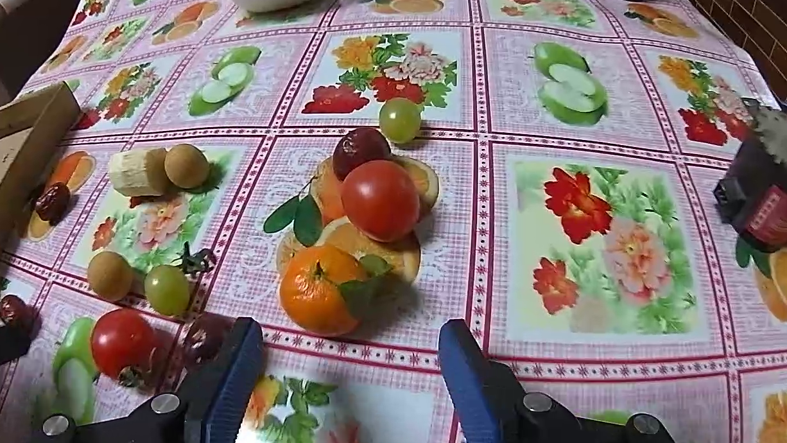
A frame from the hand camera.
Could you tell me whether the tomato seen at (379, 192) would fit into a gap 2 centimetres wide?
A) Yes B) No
B

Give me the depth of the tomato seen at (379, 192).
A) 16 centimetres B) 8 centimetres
A

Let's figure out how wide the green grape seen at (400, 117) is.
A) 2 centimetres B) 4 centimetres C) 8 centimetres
A

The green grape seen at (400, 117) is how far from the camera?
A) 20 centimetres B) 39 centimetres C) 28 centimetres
A

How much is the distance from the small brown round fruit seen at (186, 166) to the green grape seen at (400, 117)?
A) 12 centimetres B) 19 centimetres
A

